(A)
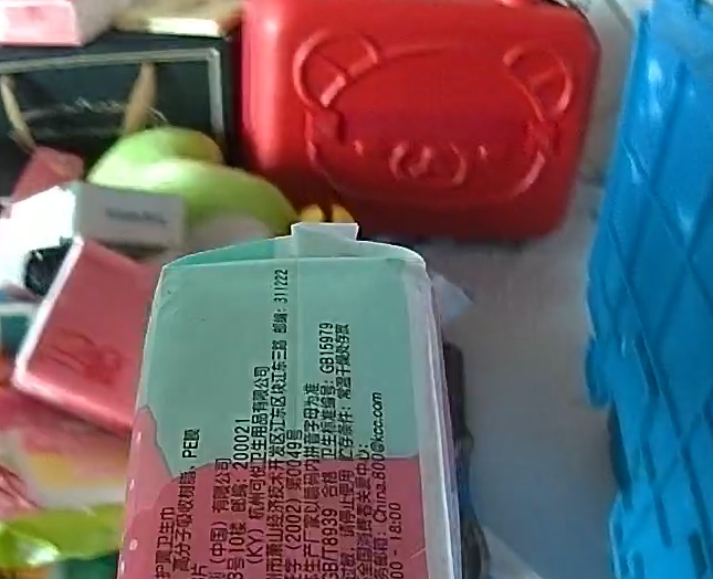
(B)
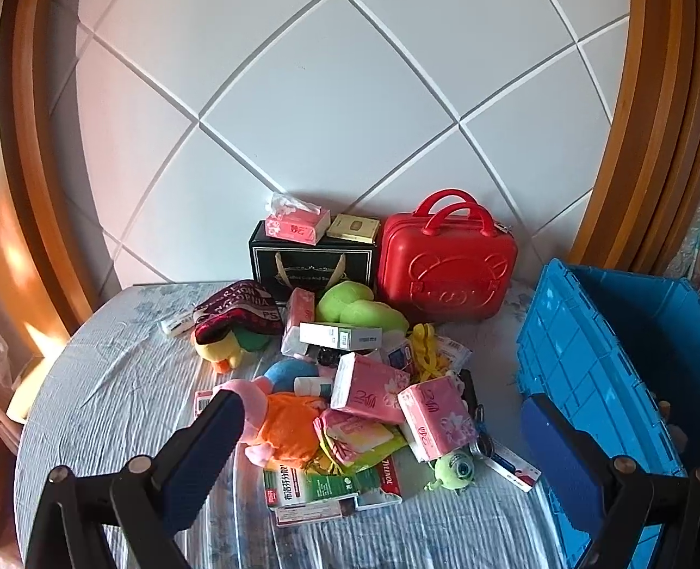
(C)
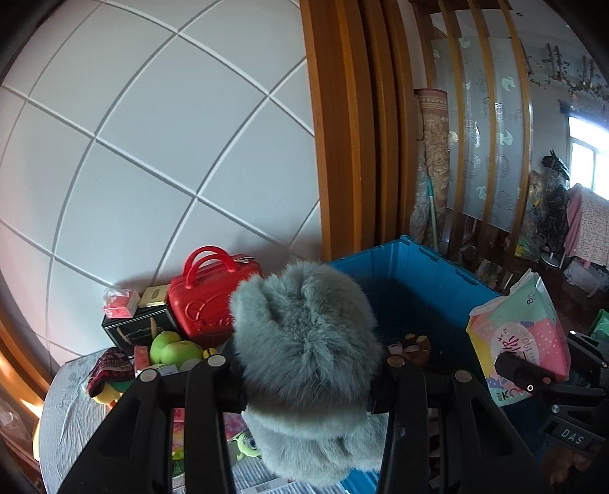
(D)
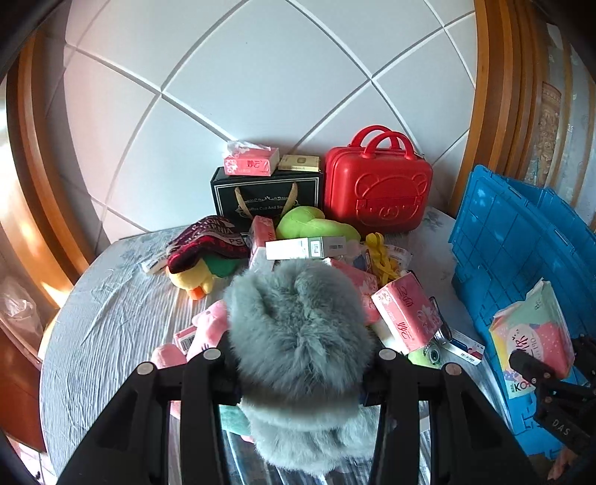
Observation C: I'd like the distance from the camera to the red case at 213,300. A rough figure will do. I'd estimate 63 centimetres.
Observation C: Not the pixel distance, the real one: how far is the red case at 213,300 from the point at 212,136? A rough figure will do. It's about 51 centimetres.
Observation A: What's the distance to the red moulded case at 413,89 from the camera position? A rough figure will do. Its depth is about 53 centimetres.
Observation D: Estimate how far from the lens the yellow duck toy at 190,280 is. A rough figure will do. 43 centimetres or so.
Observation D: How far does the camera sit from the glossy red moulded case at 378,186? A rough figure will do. Close to 51 centimetres.
